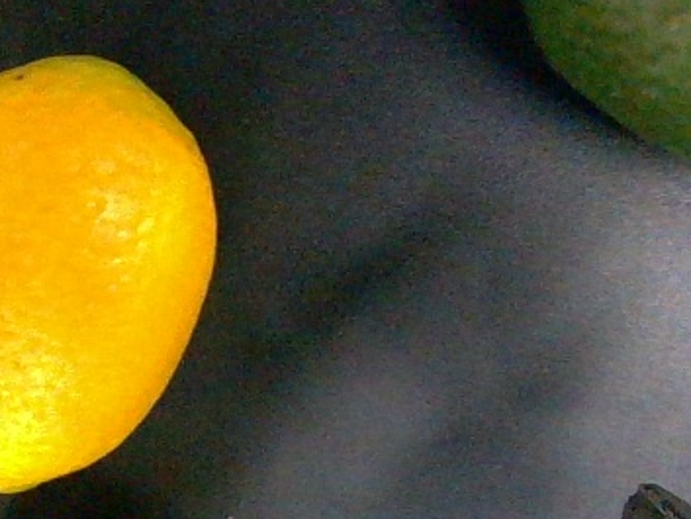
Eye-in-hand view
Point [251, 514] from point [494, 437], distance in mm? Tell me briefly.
The distance of point [251, 514] from point [494, 437] is about 55 mm.

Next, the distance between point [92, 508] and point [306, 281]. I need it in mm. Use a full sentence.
The segment joining point [92, 508] and point [306, 281] has a length of 73 mm.

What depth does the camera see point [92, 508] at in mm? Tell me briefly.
The z-distance from the camera to point [92, 508] is 170 mm.

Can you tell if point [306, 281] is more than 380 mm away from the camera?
No

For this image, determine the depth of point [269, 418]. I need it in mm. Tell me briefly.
From the lens, point [269, 418] is about 165 mm away.

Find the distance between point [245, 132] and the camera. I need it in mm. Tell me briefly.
Point [245, 132] is at a depth of 160 mm.

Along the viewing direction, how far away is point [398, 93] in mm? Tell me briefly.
The depth at point [398, 93] is 157 mm.

